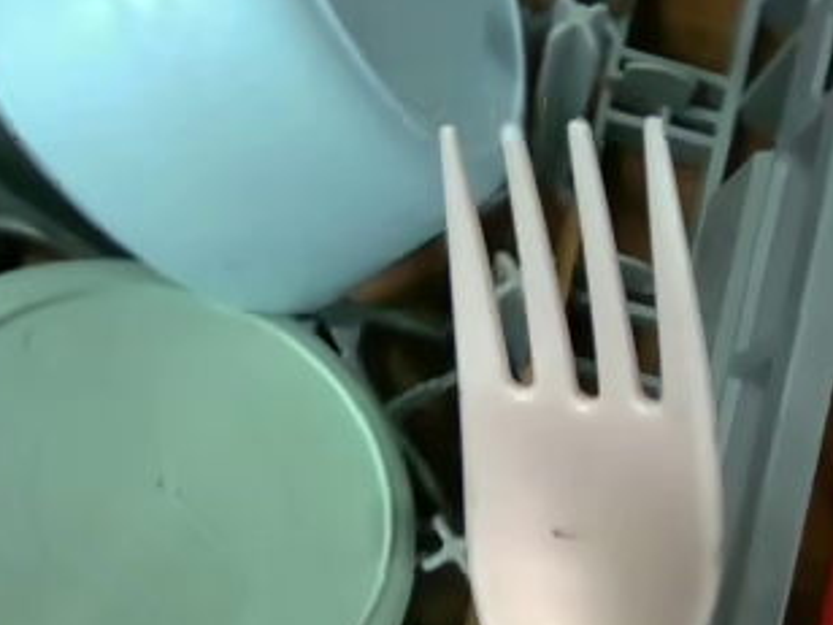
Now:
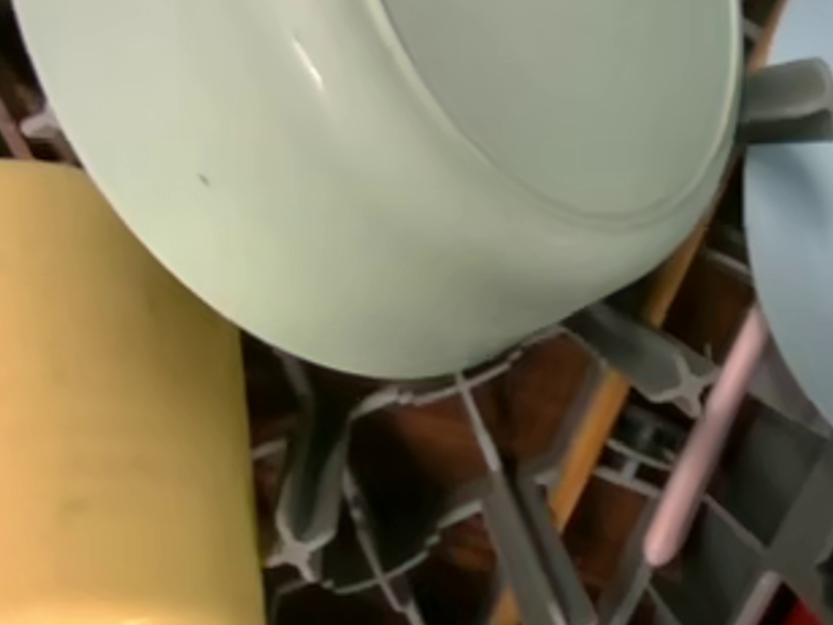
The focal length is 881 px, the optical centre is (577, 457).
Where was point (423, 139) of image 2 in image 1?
out of view
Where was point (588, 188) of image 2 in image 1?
out of view
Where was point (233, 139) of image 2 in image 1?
out of view
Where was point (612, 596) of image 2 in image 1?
out of view
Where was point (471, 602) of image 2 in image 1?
out of view
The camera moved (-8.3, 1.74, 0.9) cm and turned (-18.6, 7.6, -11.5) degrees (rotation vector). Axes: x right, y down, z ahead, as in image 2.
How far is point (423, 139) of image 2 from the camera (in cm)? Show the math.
In image 1: out of view, so can't triangulate
Depth by eye ≈ 10.7 cm
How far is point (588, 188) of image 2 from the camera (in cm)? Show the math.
In image 1: out of view, so can't triangulate
Depth by eye ≈ 12.5 cm
